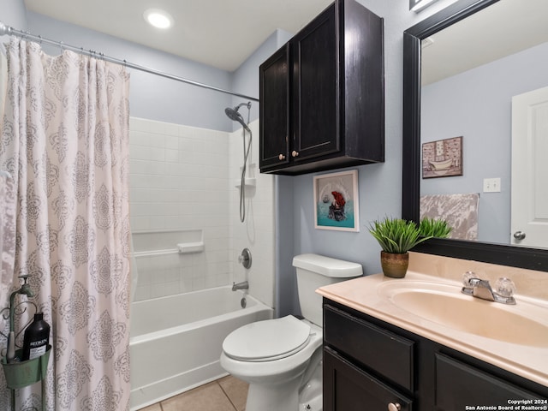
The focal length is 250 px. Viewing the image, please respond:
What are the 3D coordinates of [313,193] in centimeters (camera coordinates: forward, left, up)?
(175, -28, 9)

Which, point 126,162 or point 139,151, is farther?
point 139,151

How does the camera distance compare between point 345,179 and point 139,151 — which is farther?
point 139,151

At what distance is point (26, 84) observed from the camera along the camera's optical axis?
113cm

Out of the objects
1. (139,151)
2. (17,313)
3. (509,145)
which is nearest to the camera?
(509,145)

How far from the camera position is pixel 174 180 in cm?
233

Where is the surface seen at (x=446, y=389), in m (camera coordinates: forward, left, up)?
(0.61, -0.43, -0.46)

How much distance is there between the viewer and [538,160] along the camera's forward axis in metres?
0.83

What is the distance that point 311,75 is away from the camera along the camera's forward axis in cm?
129

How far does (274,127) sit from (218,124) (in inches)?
48.1

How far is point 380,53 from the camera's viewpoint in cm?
127

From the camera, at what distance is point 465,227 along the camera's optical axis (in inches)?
39.9

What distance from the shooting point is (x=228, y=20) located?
1.85 meters

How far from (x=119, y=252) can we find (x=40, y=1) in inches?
73.7

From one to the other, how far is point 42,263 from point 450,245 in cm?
182

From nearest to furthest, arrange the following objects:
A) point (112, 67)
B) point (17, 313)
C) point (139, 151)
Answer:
point (17, 313), point (112, 67), point (139, 151)

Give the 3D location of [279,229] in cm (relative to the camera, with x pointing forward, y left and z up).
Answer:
(192, -4, -19)

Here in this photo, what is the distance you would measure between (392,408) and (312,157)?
1037 millimetres

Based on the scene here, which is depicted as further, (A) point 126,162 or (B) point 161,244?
(B) point 161,244

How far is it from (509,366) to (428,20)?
133cm

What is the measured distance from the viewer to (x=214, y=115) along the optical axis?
8.40ft

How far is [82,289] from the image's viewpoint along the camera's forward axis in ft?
4.06

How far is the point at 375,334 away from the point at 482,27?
1234 millimetres
